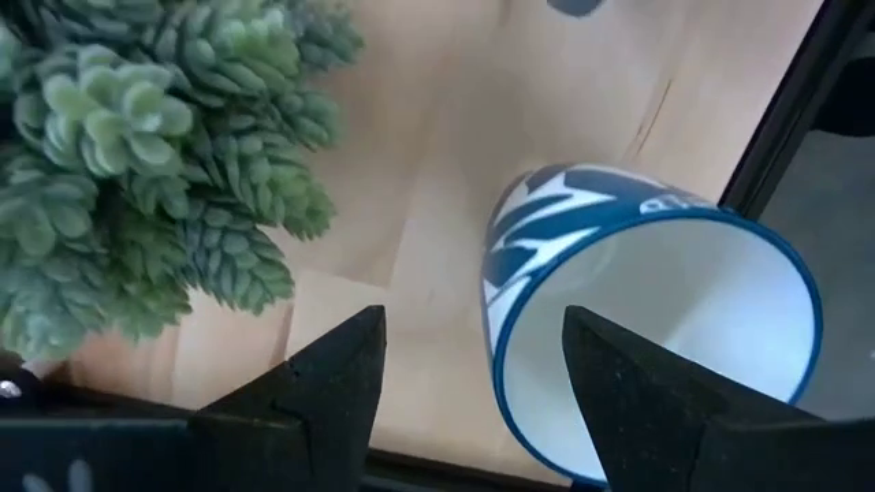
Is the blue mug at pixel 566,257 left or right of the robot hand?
right
